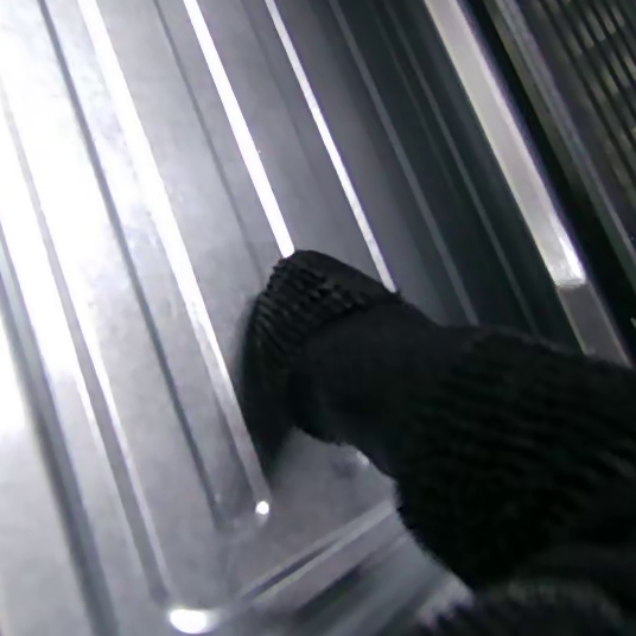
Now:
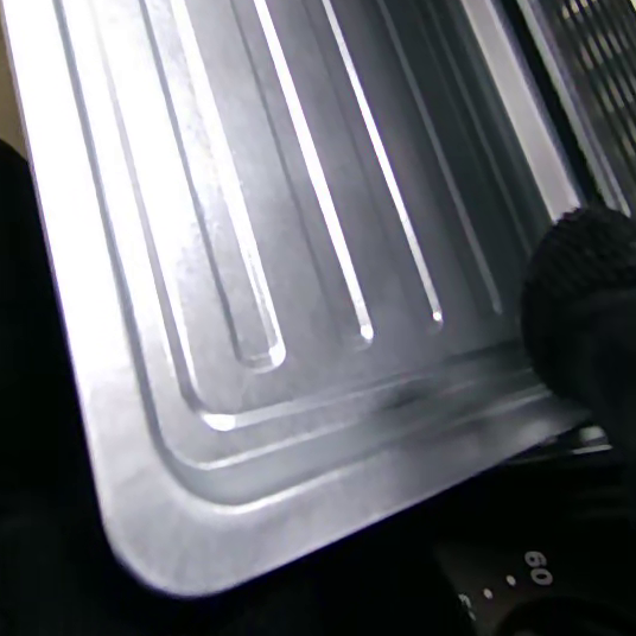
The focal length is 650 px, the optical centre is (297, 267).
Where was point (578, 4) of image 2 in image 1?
out of view
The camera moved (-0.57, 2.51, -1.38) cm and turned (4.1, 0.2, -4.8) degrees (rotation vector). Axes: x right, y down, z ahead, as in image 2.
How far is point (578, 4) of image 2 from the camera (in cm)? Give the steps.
Match in image 1: out of view, so can't triangulate
Depth by eye ~ 27.2 cm
